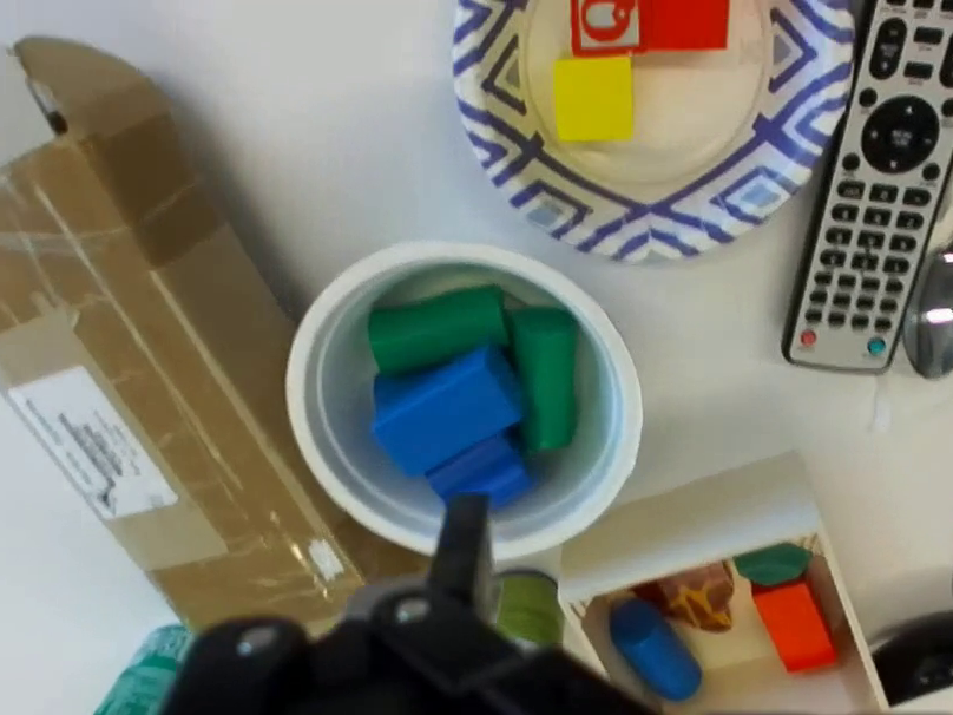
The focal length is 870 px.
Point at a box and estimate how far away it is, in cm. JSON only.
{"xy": [700, 520], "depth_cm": 41.1}
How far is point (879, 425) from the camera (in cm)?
43.3
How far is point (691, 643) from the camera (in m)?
0.490
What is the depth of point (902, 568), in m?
0.477
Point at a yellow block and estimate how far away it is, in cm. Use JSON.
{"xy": [595, 99], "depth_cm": 34.3}
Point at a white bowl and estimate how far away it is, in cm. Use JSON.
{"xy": [612, 473], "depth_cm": 36.7}
